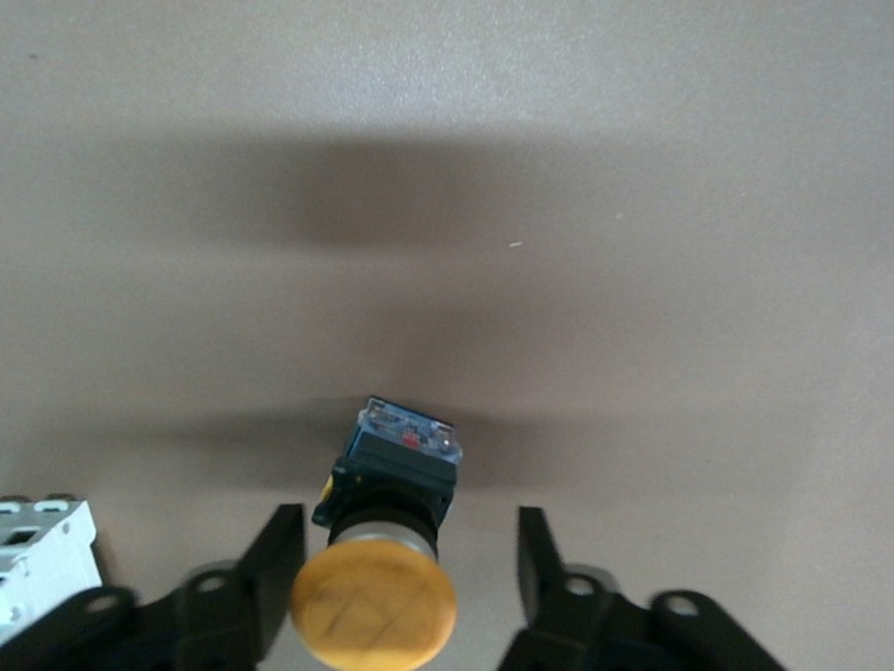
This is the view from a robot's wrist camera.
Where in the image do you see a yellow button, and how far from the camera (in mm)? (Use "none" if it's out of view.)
375,608, 119 mm

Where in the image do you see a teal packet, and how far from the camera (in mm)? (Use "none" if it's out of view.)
none

